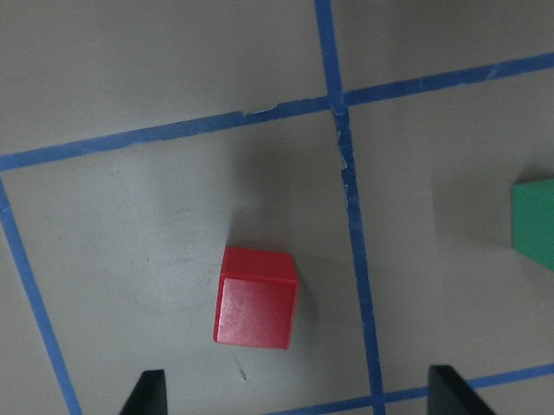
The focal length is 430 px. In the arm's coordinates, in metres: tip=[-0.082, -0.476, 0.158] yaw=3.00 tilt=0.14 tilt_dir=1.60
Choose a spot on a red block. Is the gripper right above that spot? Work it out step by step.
Red block: at (259, 282)
Spot straight below the gripper: (276, 266)
Gap right in the picture ≈ -0.011 m
Gap up in the picture ≈ -0.004 m
Picture right, in the arm's axes = (cos(yaw), sin(yaw)) = (cos(3.00), sin(3.00)) = (-0.990, 0.141)
Picture up, in the arm's axes = (-sin(yaw), cos(yaw)) = (-0.141, -0.990)
Move = gap right * picture right + gap up * picture up = -0.011 * (-0.990, 0.141) + (-0.004) * (-0.141, -0.990) = (0.011, 0.002) m
Target = tip + move = (-0.082, -0.476) + (0.011, 0.002) = (-0.071, -0.474) m
Length of the move = sqrt(0.011^2 + 0.002^2) = 0.011 m
Lined up (within 0.02 m)? 0.011 < 0.02, so yes
